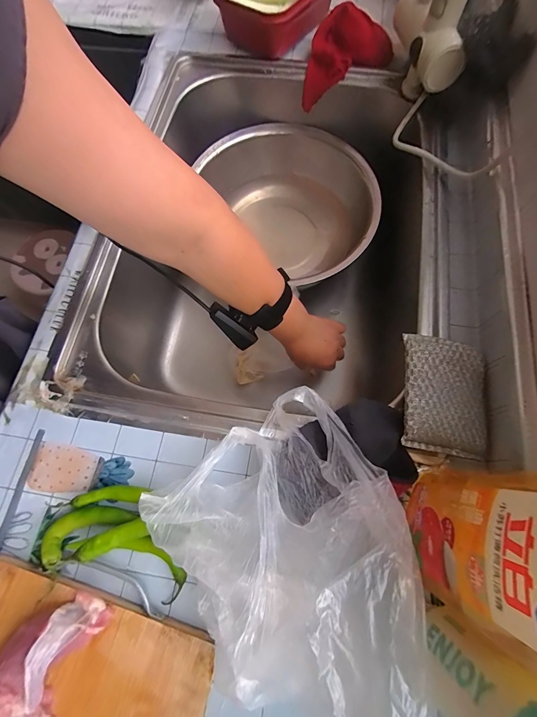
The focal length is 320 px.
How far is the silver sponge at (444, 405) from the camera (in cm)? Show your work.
Edges: (444, 339), (444, 455)
Actual span: about 12.2 cm
Span in pixels = 455 - 339 = 116 px
Distance from the camera = focal length * actual span / span in pixels = 320 * 12.2 / 116 = 33.7 cm
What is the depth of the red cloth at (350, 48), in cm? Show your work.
Edges: (302, 95), (391, 42)
Actual span: about 17.4 cm
Span in pixels = sqrt((391 - 302)^2 + (95 - 42)^2) = 104 px
Distance from the camera = focal length * actual span / span in pixels = 320 * 17.4 / 104 = 53.5 cm
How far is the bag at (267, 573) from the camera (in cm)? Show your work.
Edges: (285, 393), (429, 716)
Actual span: about 29.7 cm
Span in pixels = sqrt((429 - 285)^2 + (716 - 393)^2) = 354 px
Distance from the camera = focal length * actual span / span in pixels = 320 * 29.7 / 354 = 26.8 cm
